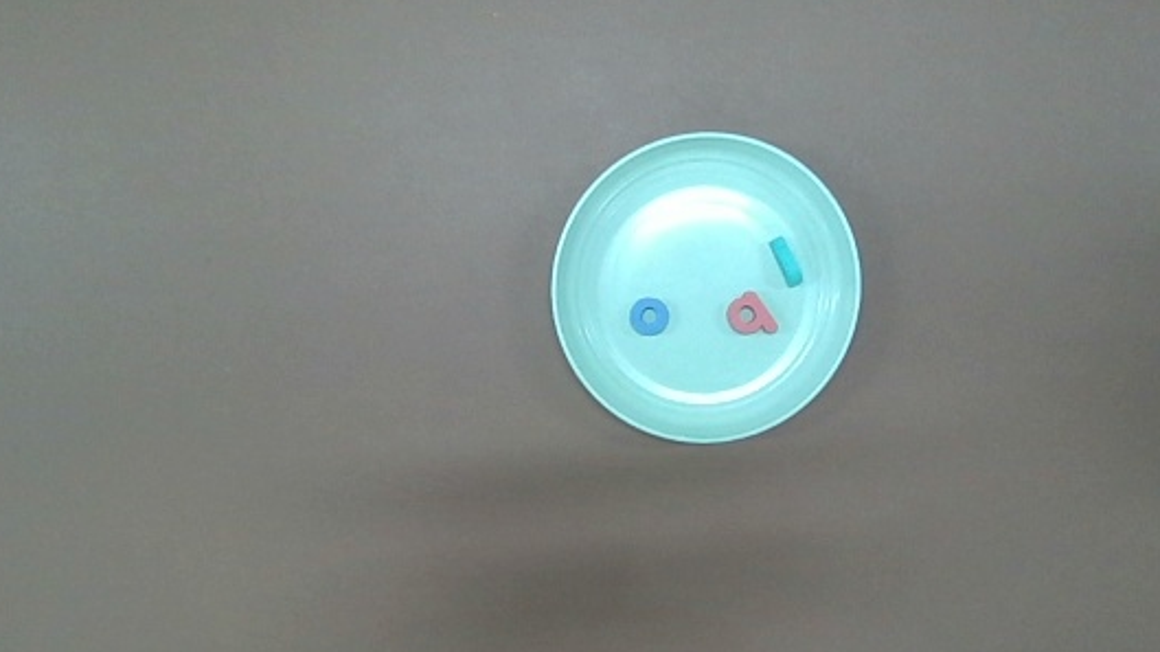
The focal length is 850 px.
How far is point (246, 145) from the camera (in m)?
0.558
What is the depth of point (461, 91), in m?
0.550
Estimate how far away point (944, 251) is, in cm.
56.2
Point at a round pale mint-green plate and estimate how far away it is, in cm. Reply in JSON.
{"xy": [700, 220], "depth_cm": 55.5}
